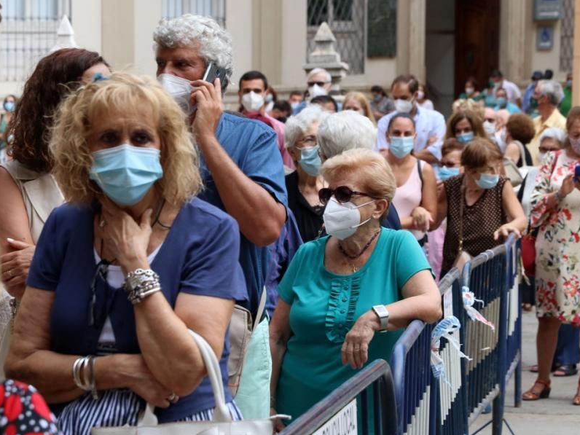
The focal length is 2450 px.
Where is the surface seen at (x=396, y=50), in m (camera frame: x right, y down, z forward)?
(2.31, -3.62, 53.07)

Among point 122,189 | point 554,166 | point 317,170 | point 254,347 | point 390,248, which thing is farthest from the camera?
point 554,166

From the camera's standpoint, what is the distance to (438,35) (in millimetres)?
60948

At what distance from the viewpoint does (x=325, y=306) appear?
8.90 meters

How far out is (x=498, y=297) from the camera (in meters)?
12.9

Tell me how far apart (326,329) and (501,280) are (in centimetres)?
421

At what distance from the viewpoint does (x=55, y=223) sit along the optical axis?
627cm

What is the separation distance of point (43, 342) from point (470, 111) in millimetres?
14319

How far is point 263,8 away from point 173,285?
44.3 metres

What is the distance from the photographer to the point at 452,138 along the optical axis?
65.8 feet

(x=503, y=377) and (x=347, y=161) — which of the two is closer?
(x=347, y=161)

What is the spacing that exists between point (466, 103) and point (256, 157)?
13.4m

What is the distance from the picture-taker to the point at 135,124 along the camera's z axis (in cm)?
612

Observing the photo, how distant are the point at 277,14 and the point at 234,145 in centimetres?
4249

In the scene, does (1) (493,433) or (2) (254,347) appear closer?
(2) (254,347)

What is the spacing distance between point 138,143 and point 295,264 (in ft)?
10.6

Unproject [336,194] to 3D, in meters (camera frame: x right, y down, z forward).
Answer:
(0.17, -0.08, 9.13)

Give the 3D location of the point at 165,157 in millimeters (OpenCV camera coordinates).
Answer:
(-319, -152, 6251)

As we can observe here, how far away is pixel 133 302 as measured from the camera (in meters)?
5.82

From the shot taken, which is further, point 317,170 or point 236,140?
point 317,170

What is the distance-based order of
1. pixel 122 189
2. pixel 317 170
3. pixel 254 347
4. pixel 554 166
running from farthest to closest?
1. pixel 554 166
2. pixel 317 170
3. pixel 254 347
4. pixel 122 189

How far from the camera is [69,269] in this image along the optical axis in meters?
6.10

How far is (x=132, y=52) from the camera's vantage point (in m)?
46.8
